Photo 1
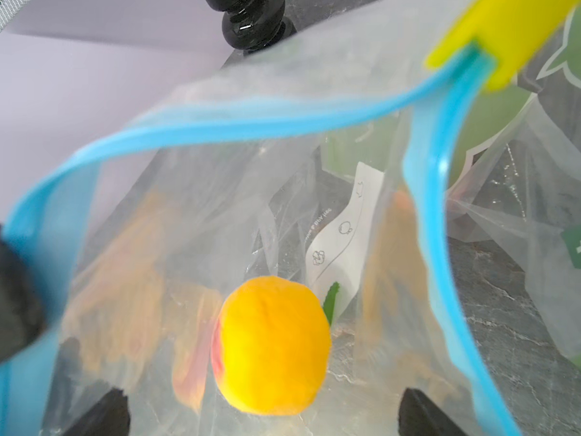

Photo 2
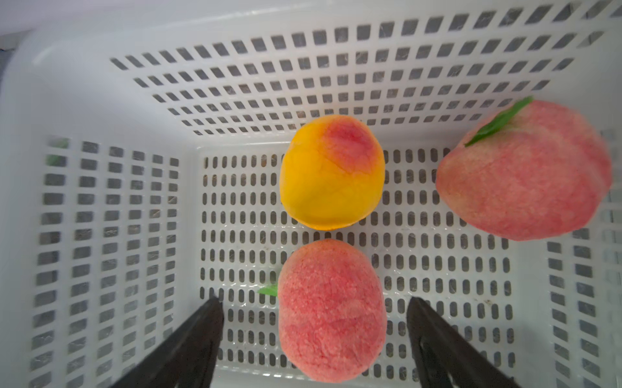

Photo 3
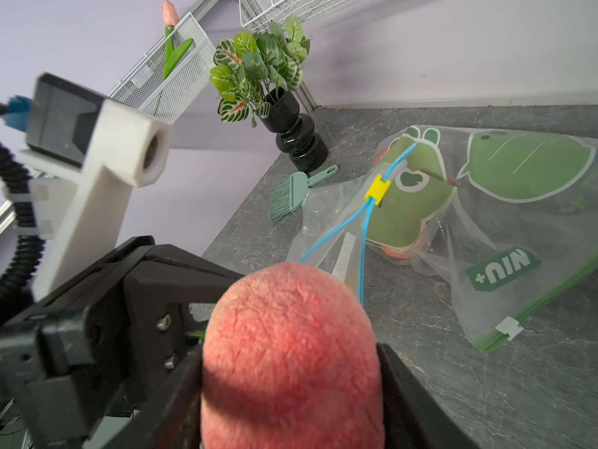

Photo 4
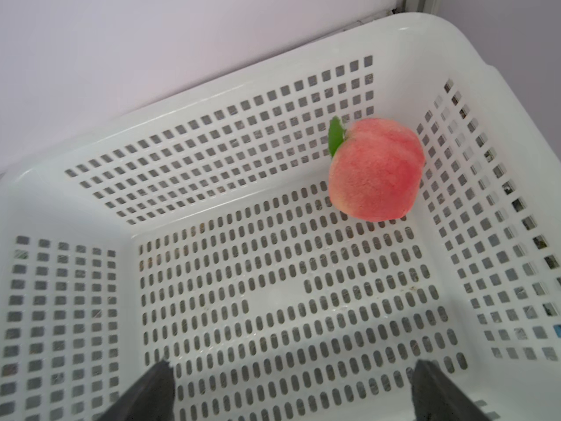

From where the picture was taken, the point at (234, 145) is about 24.3 cm away.
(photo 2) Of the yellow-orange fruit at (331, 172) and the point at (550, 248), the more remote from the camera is the point at (550, 248).
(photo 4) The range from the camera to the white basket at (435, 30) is 18.4 cm.
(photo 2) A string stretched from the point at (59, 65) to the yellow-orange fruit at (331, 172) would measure 15.8 cm.
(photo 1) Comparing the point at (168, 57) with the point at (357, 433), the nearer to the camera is the point at (357, 433).
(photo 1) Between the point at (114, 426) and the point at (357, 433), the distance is 23.8 cm.
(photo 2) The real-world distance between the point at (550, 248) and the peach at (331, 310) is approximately 15.5 cm.
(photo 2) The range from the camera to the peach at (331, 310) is 11.5 cm.
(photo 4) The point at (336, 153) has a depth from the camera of 21.3 cm.
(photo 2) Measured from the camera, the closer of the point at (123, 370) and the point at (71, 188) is the point at (71, 188).
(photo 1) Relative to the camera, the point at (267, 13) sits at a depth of 46.6 cm.
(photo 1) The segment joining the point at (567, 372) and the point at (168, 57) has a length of 68.9 cm.
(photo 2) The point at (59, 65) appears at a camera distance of 11.8 cm.
